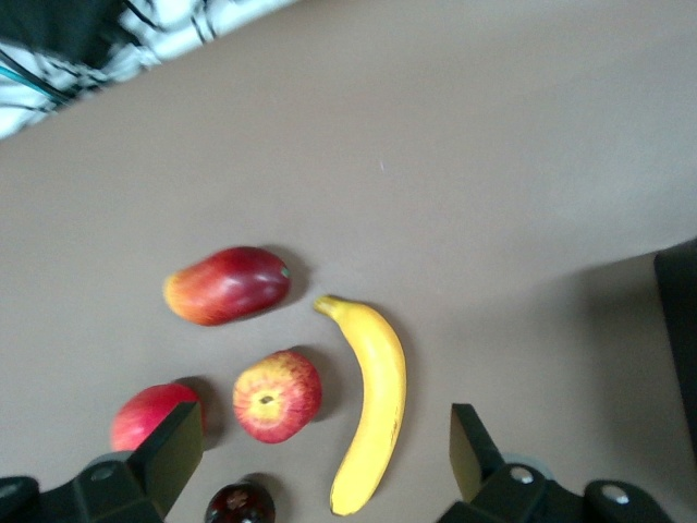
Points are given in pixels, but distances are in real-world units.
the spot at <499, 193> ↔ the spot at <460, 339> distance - 13.1 centimetres
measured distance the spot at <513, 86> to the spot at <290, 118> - 20.3 centimetres
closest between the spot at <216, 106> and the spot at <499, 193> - The spot at <499, 193>
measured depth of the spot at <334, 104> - 39.4 centimetres
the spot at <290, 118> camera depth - 40.4 centimetres
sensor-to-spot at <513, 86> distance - 35.9 centimetres
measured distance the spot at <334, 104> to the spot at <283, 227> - 12.5 centimetres
